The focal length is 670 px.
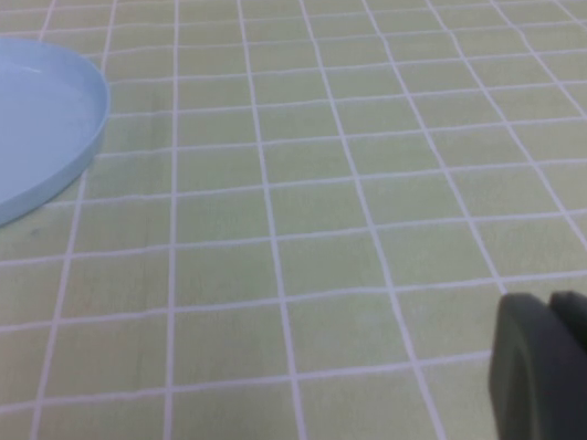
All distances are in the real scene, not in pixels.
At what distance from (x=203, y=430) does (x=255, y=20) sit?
0.37 meters

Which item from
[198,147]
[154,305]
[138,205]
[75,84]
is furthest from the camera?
[75,84]

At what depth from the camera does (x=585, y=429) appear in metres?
0.07

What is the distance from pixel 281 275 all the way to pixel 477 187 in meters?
0.13

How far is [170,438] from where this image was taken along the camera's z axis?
259 mm

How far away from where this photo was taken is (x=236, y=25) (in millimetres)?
534

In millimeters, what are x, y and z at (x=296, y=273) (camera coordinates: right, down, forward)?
(2, 26, 326)

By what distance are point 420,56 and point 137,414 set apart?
33.6 cm

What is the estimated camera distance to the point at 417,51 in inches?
19.59

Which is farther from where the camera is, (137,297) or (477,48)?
(477,48)

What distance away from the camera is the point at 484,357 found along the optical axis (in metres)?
0.29

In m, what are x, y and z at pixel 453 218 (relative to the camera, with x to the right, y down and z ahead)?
(0.085, -0.001, 0.356)

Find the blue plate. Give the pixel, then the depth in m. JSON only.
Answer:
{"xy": [8, 129], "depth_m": 0.423}

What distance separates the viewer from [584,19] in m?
0.54

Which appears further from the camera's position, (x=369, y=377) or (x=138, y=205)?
(x=138, y=205)

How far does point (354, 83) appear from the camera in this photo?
464mm

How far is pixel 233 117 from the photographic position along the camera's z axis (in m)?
0.43

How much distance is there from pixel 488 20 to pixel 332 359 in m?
0.36
